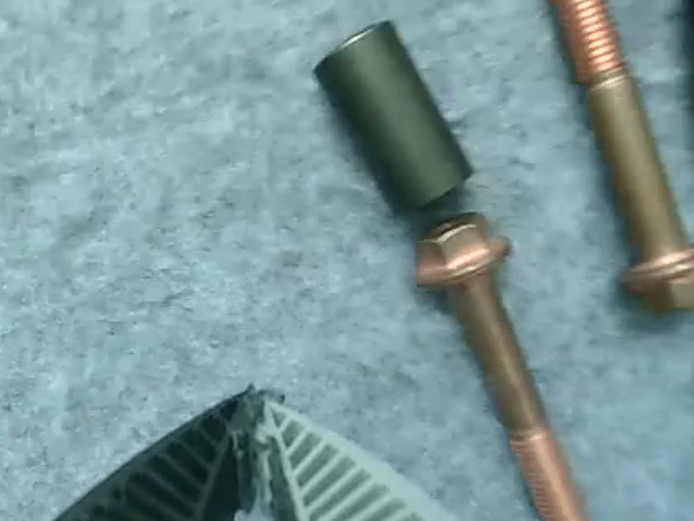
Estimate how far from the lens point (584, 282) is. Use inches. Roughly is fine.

6 in

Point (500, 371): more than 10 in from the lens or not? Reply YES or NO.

NO

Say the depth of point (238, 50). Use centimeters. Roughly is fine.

16 cm

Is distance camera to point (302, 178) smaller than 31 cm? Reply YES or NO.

YES

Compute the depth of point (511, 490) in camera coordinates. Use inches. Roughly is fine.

6 in

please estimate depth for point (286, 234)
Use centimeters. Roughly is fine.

16 cm

